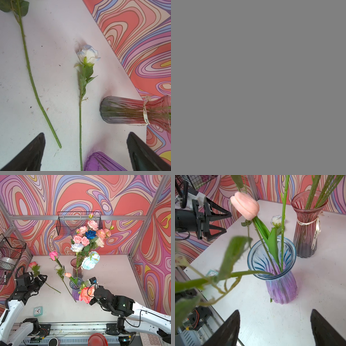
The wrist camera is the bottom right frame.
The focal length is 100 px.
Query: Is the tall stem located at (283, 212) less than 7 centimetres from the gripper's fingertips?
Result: no
